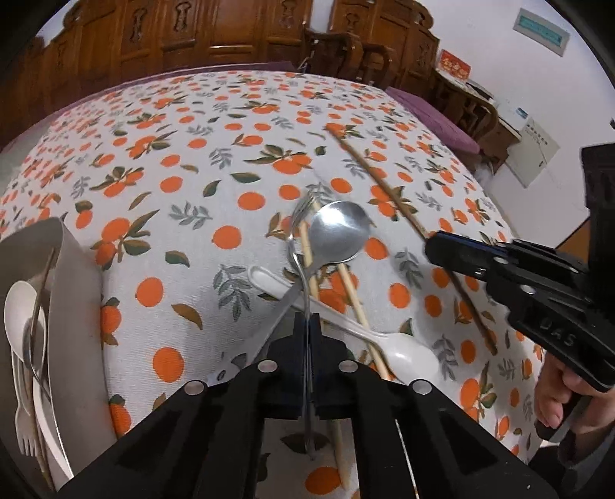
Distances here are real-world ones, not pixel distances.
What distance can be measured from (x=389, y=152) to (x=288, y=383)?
1.008 ft

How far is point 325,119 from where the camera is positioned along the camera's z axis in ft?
0.97

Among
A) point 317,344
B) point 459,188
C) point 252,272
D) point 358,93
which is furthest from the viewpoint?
point 358,93

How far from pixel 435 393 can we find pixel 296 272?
4.61 inches

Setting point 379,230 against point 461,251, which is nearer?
point 461,251

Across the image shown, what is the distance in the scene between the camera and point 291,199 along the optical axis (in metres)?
0.20

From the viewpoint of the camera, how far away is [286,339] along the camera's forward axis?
9.9cm

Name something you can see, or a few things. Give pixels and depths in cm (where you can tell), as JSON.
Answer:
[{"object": "white plastic spoon", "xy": [408, 355], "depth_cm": 14.1}, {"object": "grey holder", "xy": [73, 292]}, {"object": "metal fork", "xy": [305, 285], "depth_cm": 15.3}, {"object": "white plastic fork", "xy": [25, 426]}, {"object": "metal spoon", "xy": [338, 234], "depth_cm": 16.5}]

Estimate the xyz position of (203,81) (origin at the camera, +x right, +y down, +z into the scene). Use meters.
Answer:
(-0.204, -0.353, 0.328)

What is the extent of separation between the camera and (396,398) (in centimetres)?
6.7

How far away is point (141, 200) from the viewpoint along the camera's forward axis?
0.535 feet

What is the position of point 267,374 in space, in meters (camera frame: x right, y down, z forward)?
(-0.014, 0.039, 0.074)

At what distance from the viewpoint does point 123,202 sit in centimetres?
15.8

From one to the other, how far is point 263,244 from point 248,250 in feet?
0.04

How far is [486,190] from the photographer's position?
1.28 m

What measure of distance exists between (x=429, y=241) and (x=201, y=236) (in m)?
0.15

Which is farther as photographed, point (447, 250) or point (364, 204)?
point (364, 204)

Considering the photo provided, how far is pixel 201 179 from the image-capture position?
18.7 centimetres
